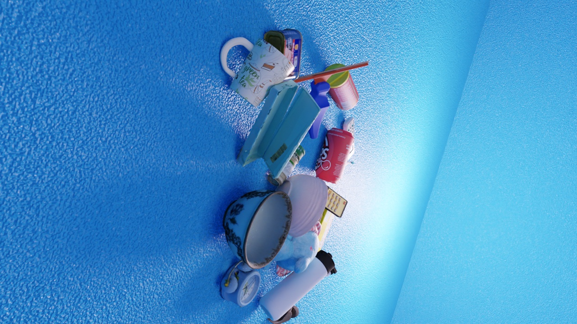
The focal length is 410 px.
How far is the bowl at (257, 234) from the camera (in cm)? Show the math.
Edges: (257, 190), (257, 269)
Physical size ≈ 15.8 cm
Apparent size = 269 − 190 = 79 px
Depth = focal length × physical size ÷ apparent size = 410 × 15.8 ÷ 79 = 82.0 cm
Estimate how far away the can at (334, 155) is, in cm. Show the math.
Edges: (343, 129), (325, 181)
Physical size ≈ 14.7 cm
Apparent size = √((343 − 325)² + (181 − 129)²) = 55 px
Depth = focal length × physical size ÷ apparent size = 410 × 14.7 ÷ 55 = 109.6 cm
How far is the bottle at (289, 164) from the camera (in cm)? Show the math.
Edges: (270, 183), (305, 151)
Physical size ≈ 10.7 cm
Apparent size = √((305 − 270)² + (183 − 151)²) = 47 px
Depth = focal length × physical size ÷ apparent size = 410 × 10.7 ÷ 47 = 93.3 cm
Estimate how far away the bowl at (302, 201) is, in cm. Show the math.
Edges: (299, 174), (299, 236)
Physical size ≈ 14.1 cm
Apparent size = 236 − 174 = 62 px
Depth = focal length × physical size ÷ apparent size = 410 × 14.1 ÷ 62 = 93.2 cm
